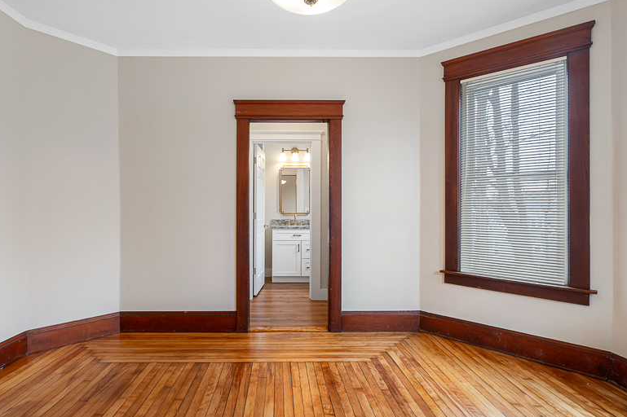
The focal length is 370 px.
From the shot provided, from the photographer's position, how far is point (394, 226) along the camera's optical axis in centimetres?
385

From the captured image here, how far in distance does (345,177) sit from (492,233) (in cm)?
143

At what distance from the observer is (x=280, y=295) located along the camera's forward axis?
545 cm

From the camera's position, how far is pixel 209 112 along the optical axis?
12.0ft

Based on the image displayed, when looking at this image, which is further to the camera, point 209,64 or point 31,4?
point 209,64

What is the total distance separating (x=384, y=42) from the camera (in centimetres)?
367

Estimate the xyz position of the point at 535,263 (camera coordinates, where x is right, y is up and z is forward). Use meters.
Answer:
(1.82, -0.46, 3.23)

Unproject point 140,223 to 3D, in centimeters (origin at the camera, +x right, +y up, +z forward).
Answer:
(-176, -15, 357)

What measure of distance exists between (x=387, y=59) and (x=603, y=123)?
187 centimetres

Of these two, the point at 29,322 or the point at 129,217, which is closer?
the point at 29,322

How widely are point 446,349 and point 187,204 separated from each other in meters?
2.79

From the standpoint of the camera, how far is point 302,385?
8.43ft

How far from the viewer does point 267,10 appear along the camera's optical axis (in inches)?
117

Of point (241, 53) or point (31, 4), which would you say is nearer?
point (31, 4)

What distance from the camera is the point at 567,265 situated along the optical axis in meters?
3.09

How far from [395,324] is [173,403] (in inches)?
91.3

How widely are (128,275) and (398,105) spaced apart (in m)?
3.24

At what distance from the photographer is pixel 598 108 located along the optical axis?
3001mm

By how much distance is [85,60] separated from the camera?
3.32 meters

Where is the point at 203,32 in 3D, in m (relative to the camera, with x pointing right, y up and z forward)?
(-1.02, 1.61, 3.33)

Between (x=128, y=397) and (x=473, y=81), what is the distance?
3834 millimetres
